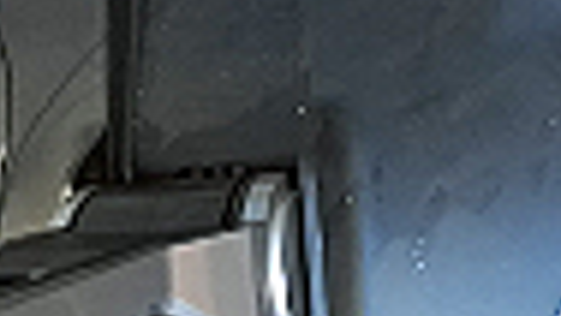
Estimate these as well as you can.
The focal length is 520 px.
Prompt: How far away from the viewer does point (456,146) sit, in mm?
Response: That's 385 mm.

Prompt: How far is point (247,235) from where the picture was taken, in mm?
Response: About 308 mm from the camera.

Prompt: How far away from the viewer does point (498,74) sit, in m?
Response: Looks like 0.381 m.

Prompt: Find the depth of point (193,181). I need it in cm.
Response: Somewhere near 38.5 cm.

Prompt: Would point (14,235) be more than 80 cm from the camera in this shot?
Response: No

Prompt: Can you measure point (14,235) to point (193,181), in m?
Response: My estimate is 0.231 m.

